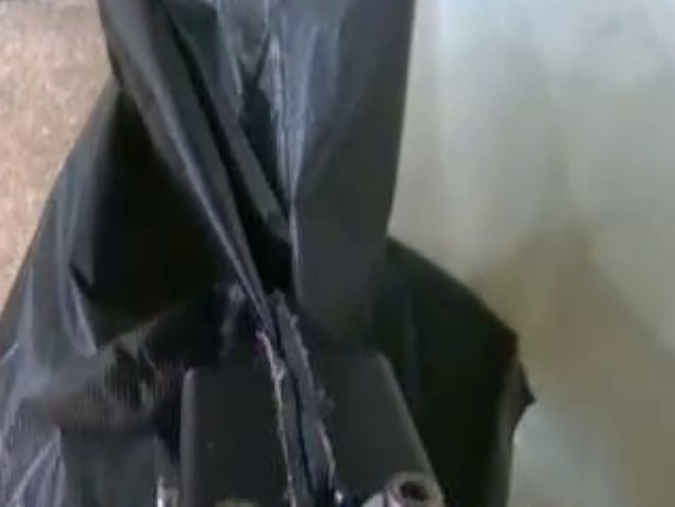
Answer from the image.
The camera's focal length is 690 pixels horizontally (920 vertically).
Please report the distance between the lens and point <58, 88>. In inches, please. 22
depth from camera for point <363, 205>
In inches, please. 5
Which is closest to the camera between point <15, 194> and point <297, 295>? point <297, 295>
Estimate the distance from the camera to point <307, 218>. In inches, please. 5
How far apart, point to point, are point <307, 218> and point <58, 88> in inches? 19
